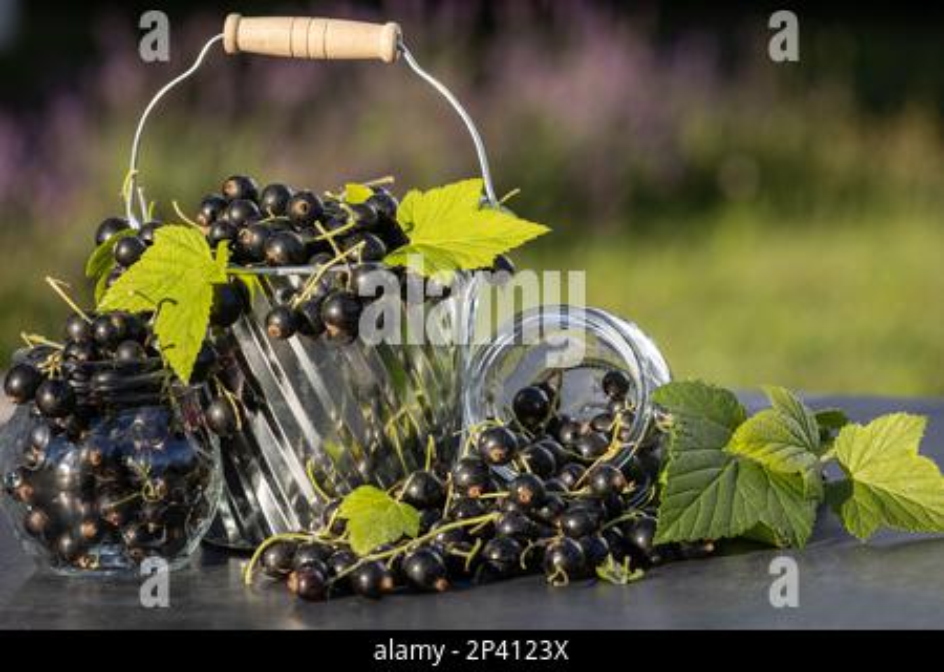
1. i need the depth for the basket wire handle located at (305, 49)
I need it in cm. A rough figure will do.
90 cm
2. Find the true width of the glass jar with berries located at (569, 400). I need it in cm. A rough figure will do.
6 cm
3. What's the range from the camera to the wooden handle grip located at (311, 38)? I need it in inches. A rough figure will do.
35 in
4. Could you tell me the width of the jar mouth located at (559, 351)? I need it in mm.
58 mm
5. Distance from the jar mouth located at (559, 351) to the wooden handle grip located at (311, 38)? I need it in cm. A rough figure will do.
13 cm
